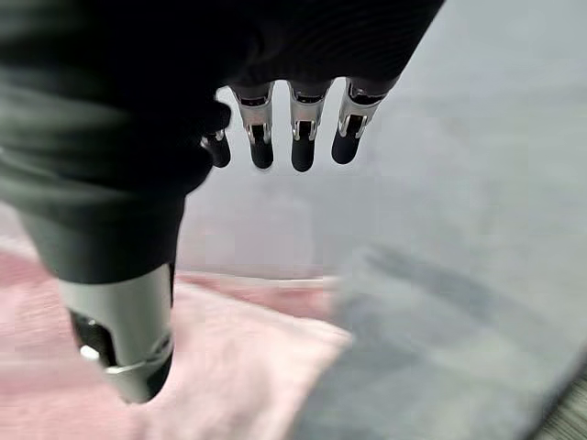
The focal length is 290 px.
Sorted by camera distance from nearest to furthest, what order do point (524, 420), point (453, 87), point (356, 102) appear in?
point (356, 102) < point (453, 87) < point (524, 420)

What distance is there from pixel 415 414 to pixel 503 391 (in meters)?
0.163

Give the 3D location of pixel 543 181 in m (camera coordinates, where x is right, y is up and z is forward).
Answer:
(0.279, 0.057, 0.305)

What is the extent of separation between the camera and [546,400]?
505mm

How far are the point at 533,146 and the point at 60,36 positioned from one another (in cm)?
37.5

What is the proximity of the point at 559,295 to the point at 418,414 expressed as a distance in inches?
10.00

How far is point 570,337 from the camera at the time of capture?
44.3cm

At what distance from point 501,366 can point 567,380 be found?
0.213 meters

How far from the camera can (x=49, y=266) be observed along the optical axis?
60mm

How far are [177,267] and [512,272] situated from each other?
1.251ft

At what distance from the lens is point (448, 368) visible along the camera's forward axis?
0.390 meters

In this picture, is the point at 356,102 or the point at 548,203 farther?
the point at 548,203

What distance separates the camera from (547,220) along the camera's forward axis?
1.082 feet

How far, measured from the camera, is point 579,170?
0.313 m

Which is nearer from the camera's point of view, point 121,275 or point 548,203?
point 121,275

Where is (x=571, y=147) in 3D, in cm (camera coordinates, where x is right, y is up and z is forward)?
(30.5, 9.2, 29.8)

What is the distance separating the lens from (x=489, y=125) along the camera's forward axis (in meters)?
0.259

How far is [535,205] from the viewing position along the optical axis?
0.315 m

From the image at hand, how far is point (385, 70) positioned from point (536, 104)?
0.282 m

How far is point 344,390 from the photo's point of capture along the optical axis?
352mm

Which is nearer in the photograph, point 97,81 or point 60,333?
point 97,81

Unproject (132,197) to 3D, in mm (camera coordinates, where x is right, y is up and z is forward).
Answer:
(-28, 7, 55)

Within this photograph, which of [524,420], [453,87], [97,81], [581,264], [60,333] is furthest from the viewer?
[524,420]
